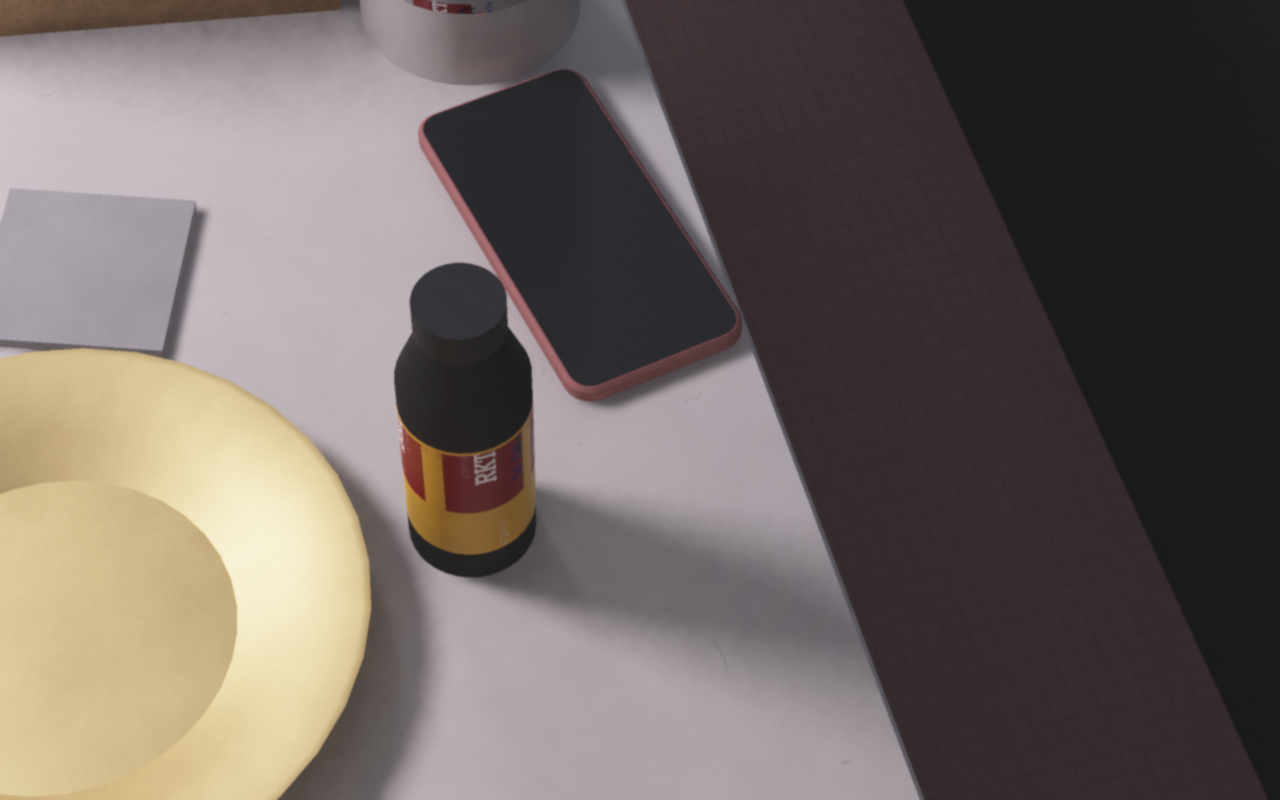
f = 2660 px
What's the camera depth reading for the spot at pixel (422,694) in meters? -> 0.884 m
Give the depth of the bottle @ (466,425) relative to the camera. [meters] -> 0.838 m
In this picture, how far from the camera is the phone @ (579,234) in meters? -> 0.988 m
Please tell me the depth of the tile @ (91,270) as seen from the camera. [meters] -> 0.979 m
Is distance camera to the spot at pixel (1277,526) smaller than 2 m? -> yep
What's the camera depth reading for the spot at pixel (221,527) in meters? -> 0.913 m
